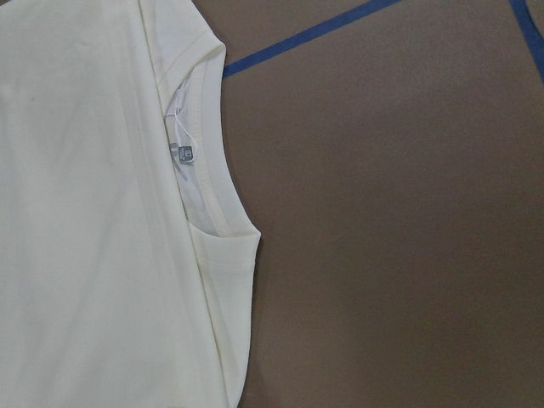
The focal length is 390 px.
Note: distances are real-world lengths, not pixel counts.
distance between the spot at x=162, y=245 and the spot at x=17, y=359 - 187 mm.
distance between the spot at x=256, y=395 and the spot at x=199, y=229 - 131 mm.
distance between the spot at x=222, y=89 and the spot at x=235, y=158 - 61 mm.
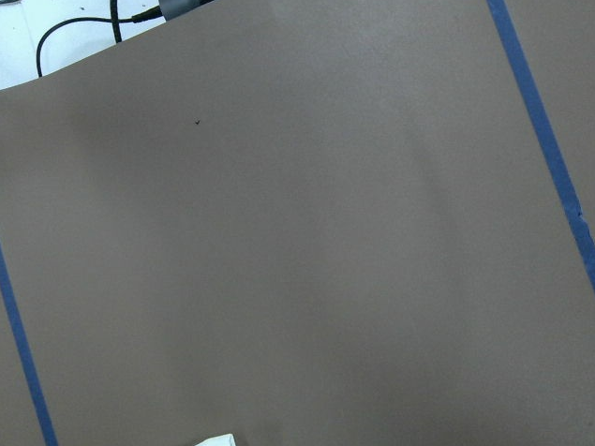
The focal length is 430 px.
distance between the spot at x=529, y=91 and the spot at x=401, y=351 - 188 mm.
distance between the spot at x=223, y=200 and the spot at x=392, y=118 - 129 mm.
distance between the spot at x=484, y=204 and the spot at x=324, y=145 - 112 mm.
